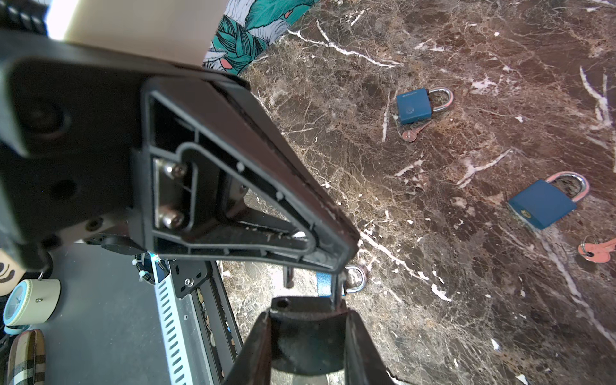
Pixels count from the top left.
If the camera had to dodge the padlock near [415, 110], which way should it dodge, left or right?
Left

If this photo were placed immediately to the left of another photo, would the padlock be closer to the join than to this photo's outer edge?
Yes

